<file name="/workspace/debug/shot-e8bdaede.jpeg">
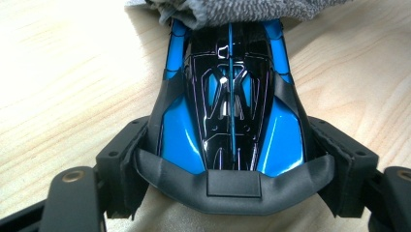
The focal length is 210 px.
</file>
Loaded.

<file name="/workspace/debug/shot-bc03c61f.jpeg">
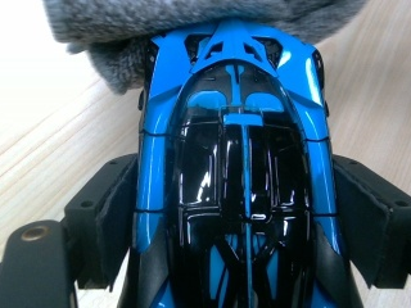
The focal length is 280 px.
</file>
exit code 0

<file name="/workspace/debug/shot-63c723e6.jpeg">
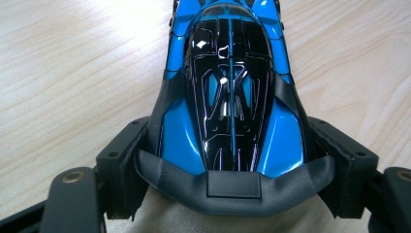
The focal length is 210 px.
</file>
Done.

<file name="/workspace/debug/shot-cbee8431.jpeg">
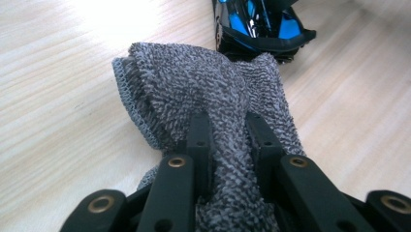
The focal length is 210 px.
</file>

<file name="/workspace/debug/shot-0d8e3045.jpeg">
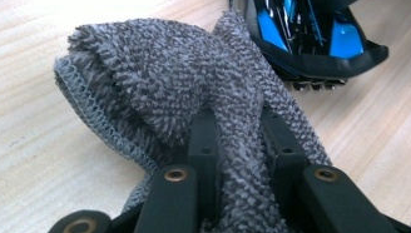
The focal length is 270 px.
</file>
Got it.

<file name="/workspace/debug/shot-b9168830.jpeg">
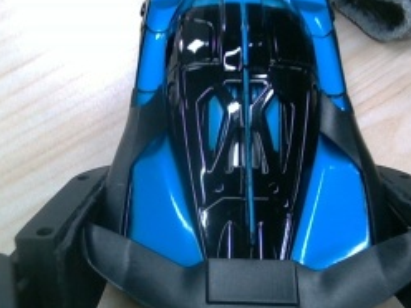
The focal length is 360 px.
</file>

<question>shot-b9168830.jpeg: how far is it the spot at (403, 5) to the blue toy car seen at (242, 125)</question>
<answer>10.8 cm</answer>
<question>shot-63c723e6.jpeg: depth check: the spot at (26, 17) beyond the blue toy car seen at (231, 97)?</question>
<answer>Yep</answer>
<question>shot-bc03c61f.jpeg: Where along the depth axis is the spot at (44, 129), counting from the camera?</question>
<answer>18.8 cm</answer>
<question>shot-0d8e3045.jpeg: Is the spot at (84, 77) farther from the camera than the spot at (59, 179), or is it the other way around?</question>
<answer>The spot at (59, 179)</answer>
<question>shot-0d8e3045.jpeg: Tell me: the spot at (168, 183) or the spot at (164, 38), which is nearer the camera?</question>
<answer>The spot at (168, 183)</answer>
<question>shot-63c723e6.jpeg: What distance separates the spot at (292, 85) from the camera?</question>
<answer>8.6 cm</answer>
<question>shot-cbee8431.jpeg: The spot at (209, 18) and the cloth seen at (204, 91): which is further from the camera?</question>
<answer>The spot at (209, 18)</answer>
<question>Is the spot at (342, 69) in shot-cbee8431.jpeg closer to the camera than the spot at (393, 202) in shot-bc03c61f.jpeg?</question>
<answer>Nope</answer>
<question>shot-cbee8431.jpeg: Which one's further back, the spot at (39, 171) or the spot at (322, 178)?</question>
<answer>The spot at (39, 171)</answer>
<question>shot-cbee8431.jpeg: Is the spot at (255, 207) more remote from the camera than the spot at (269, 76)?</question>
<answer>Nope</answer>
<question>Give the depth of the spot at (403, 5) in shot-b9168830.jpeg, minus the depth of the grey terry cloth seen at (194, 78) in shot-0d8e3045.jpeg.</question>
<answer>5.7 cm</answer>
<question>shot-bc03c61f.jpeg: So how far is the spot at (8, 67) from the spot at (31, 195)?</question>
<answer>11.5 cm</answer>
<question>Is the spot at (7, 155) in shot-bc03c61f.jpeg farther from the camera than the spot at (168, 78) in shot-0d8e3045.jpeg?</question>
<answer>Yep</answer>
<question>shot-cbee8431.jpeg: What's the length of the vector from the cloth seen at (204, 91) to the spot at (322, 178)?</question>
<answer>5.5 cm</answer>
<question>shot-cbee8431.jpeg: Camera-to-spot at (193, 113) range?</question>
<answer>9.2 cm</answer>
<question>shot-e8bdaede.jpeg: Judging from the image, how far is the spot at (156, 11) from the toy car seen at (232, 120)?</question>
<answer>13.5 cm</answer>
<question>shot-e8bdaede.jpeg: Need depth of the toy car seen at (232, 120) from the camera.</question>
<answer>7.3 cm</answer>
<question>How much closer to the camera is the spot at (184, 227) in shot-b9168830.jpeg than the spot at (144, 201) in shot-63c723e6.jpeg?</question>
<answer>2.7 cm</answer>
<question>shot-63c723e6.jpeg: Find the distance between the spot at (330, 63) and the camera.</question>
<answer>13.9 cm</answer>
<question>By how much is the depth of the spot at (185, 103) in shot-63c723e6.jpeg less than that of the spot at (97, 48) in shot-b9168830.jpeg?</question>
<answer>7.0 cm</answer>
